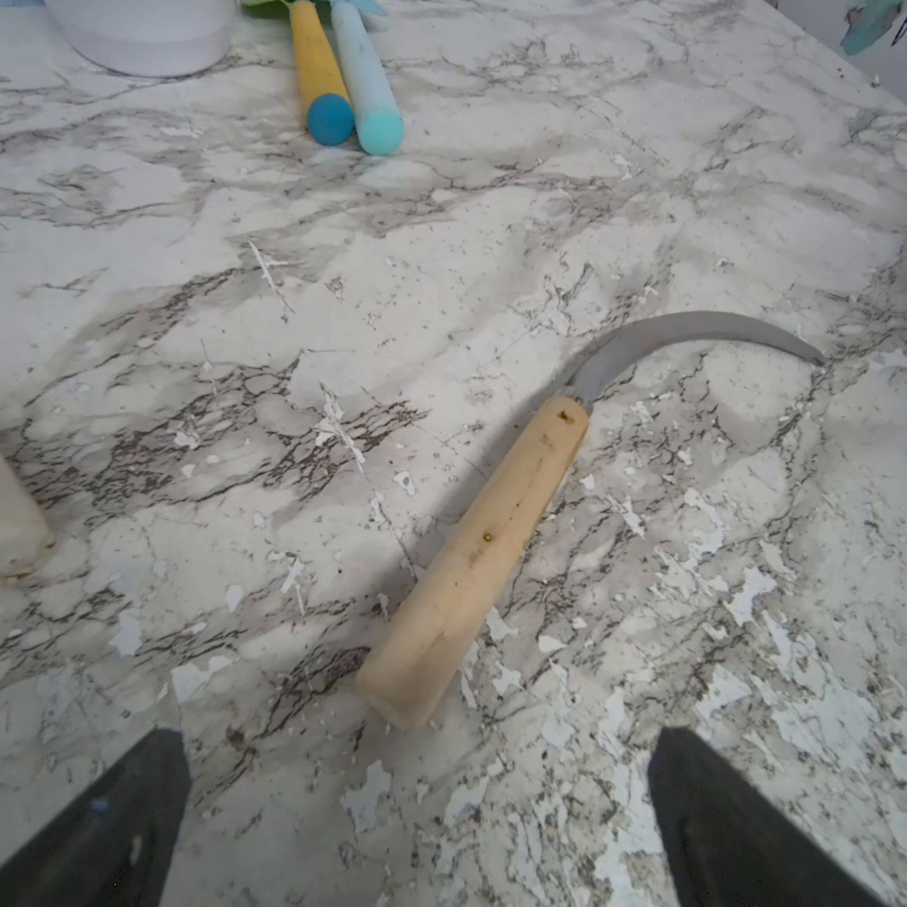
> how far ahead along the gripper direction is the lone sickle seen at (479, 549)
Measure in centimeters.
6.7 centimeters
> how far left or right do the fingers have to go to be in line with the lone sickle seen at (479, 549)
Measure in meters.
right: 0.021 meters
